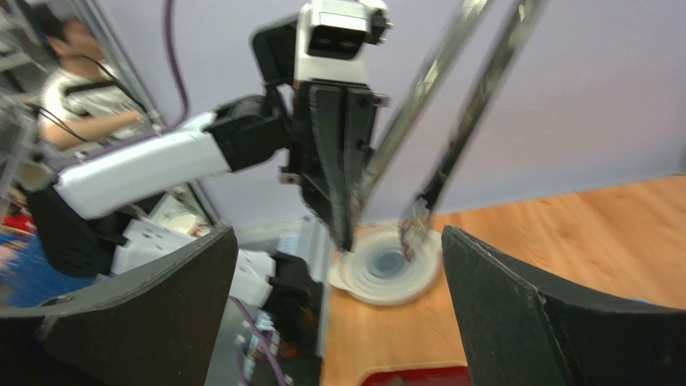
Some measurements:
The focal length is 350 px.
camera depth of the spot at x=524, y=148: 27.6 inches.
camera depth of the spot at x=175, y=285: 3.7 inches.
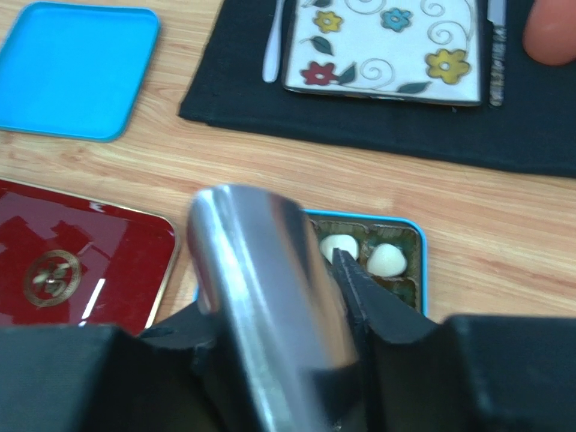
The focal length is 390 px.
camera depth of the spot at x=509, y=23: 17.5 inches.
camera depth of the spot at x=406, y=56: 16.8 inches.
